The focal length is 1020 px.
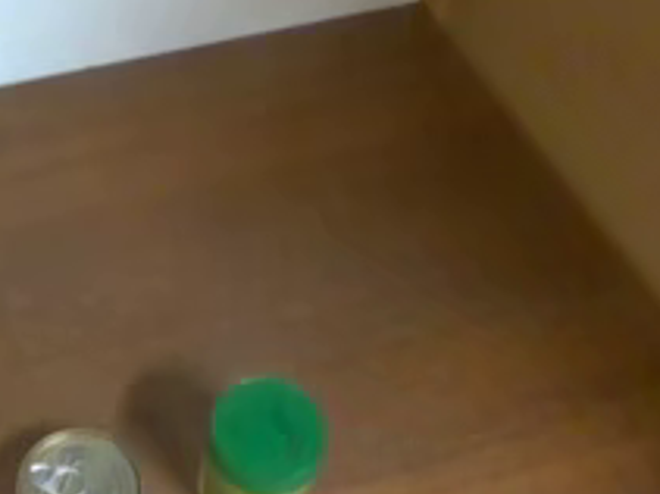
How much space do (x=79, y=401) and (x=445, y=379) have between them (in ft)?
0.823

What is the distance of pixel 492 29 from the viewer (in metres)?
0.907

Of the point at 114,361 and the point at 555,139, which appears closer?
the point at 114,361

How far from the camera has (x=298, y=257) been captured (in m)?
0.773

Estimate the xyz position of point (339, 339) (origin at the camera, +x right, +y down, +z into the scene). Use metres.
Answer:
(0.003, 0.064, 0.735)

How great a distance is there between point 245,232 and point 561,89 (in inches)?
10.88

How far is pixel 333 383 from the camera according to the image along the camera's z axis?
2.339ft

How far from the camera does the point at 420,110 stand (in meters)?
0.891

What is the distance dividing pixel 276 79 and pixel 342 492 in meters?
0.375

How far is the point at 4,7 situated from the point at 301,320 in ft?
1.101

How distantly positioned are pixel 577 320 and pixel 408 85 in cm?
25.1

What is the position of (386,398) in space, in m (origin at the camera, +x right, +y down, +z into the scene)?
(0.034, 0.102, 0.715)

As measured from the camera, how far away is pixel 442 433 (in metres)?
0.707

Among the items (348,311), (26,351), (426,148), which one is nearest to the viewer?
(26,351)

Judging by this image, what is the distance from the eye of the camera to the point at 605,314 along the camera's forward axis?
31.30 inches

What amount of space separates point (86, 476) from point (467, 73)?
51.4 centimetres

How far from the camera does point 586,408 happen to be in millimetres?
742

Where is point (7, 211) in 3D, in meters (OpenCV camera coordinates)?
(-0.245, -0.027, 0.746)

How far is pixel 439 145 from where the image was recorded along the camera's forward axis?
0.872 meters

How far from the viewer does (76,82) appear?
0.841 meters

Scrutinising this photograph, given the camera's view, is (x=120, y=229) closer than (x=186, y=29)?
Yes

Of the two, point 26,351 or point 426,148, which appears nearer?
point 26,351

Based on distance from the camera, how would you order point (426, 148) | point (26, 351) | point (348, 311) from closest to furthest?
point (26, 351) < point (348, 311) < point (426, 148)
